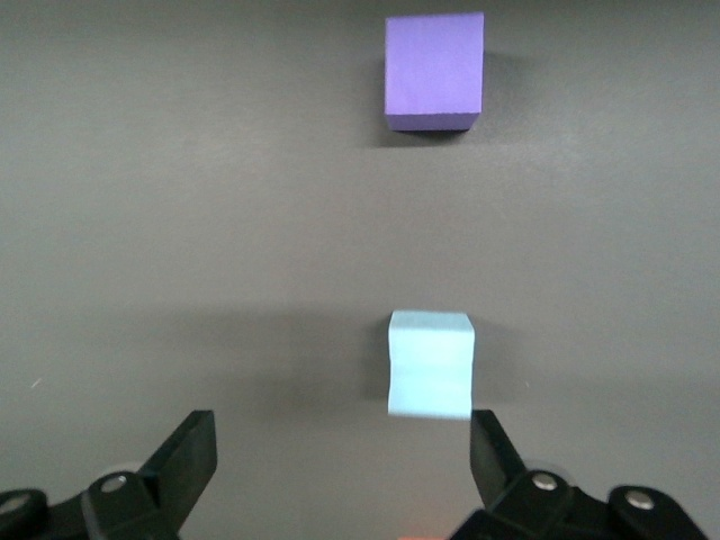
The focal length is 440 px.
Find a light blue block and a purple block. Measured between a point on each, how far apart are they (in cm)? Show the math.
Light blue block: at (431, 342), depth ~ 30.2 cm
Purple block: at (433, 51), depth ~ 27.4 cm
Offset across the image ~ 18.9 cm
Depth offset = 30.2 - 27.4 = 2.8 cm
Distance = sqrt(offset across the image**2 + depth offset**2) = sqrt(18.9**2 + 2.8**2) = 19.1 cm
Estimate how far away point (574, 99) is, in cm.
32.2
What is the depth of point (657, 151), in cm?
32.0
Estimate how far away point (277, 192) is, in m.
0.360
